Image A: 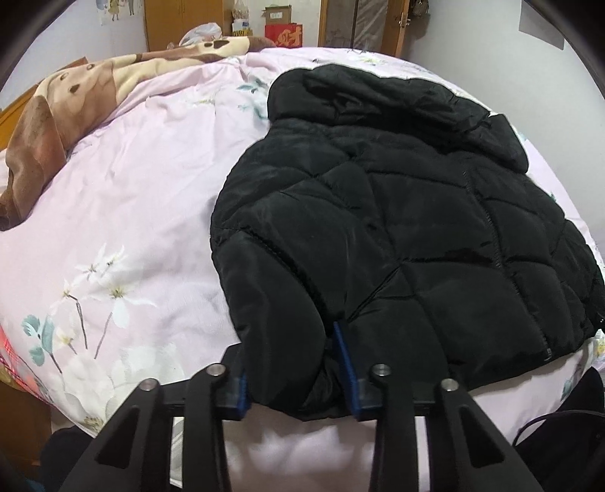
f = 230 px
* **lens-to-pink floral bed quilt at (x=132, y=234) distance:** 0.18 metres
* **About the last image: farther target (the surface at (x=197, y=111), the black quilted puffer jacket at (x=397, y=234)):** the surface at (x=197, y=111)
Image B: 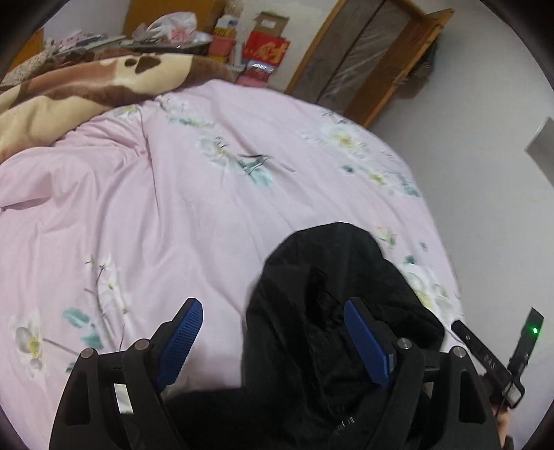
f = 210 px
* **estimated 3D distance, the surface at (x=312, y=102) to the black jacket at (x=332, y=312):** 2.76 metres
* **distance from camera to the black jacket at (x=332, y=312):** 0.25 metres
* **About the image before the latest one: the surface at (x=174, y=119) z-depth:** 0.34 metres
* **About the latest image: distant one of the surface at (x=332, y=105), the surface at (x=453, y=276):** the surface at (x=332, y=105)
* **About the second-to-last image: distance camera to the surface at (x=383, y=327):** 0.12 metres
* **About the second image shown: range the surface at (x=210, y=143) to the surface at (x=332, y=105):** 2.62 metres
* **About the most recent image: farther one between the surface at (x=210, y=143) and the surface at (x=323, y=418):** the surface at (x=210, y=143)
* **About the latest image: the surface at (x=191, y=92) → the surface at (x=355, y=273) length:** 0.64 metres
